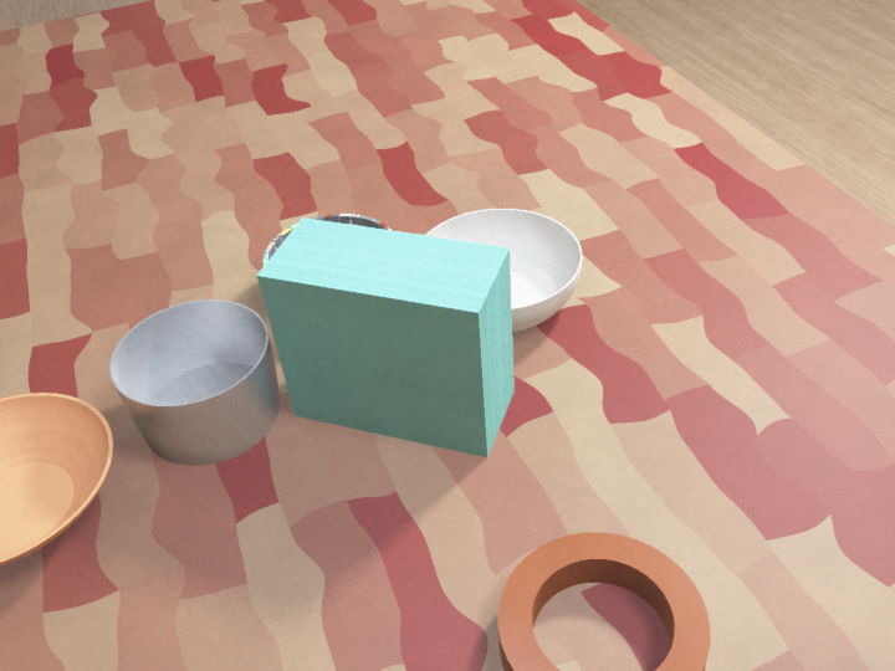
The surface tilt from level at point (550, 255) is 54°.
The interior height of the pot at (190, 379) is 5.9 cm.
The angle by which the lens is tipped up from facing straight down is 48°.
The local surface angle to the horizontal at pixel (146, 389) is 84°.
